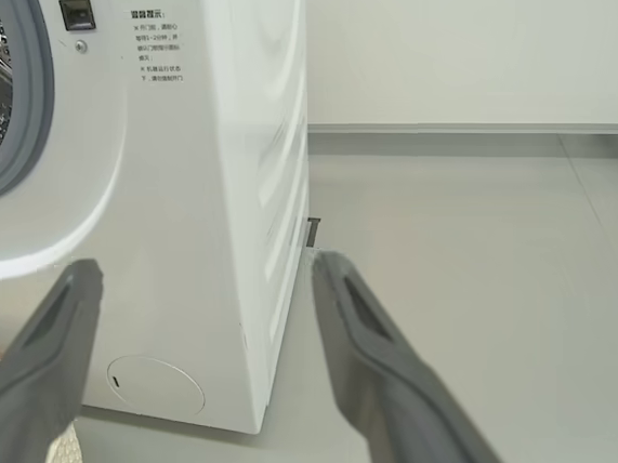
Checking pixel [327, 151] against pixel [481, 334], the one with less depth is pixel [481, 334].
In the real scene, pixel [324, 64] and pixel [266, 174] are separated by fifty centimetres, point to point.
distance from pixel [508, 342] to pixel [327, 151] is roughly fifty-two centimetres
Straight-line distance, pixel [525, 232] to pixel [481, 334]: twenty-three centimetres.
